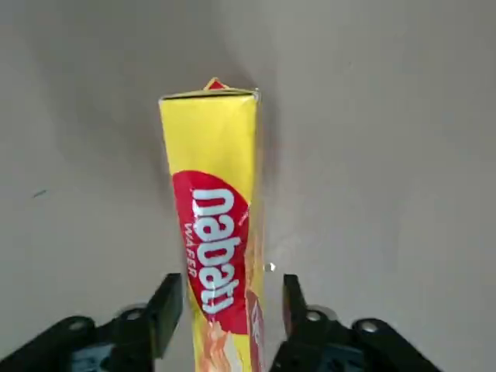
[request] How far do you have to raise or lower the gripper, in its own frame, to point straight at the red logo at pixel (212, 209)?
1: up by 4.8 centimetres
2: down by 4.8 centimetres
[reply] 1
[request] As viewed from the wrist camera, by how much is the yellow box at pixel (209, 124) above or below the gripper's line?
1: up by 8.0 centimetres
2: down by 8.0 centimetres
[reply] 1
